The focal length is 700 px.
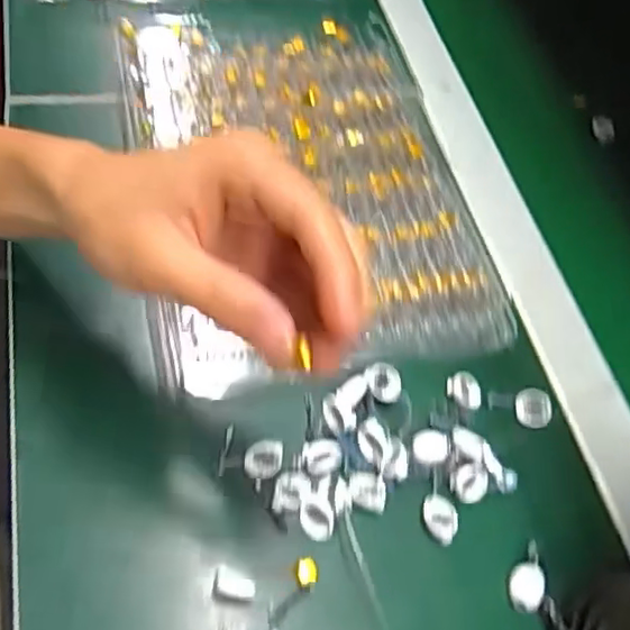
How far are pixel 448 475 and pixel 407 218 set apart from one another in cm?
15.9

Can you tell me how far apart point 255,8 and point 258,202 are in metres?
0.342

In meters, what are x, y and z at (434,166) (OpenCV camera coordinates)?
(0.076, -0.098, 0.450)

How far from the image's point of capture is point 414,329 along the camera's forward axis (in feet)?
1.329

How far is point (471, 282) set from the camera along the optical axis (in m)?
0.409

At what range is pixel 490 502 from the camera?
0.367 metres

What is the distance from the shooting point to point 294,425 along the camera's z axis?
1.235 feet

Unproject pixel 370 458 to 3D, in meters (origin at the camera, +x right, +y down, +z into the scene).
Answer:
(0.028, 0.073, 0.367)

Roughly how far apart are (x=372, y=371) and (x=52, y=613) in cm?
19.1

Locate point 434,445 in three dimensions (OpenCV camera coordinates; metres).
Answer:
(0.062, 0.067, 0.374)

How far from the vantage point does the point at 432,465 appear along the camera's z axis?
36.8 centimetres

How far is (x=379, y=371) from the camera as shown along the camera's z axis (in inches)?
14.89

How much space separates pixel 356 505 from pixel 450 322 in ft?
0.398

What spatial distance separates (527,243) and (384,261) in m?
0.233

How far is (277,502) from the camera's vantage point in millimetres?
341

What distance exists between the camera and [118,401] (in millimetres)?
428

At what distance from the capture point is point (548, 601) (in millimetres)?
342
